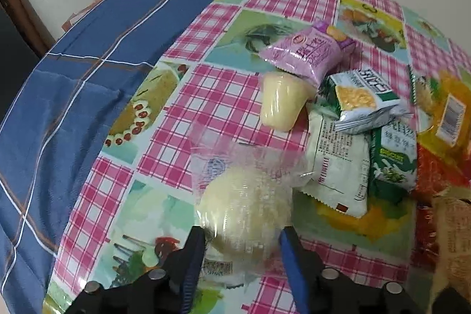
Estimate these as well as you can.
Quick one: the jelly cup narrower than 4.4cm? Write 1 for yes and 0 for no.
Answer: 1
To place the purple packet at the horizontal centre of the image, should we move it left or right?
Answer: Left.
Measured from the camera's view, what's the offset of the purple packet at pixel (x=309, y=52) from the jelly cup at pixel (x=280, y=103) in left/right, up/down and forward/back? Measure in centimetres.
Answer: 3.1cm right, then 5.4cm up, then 1.1cm forward.
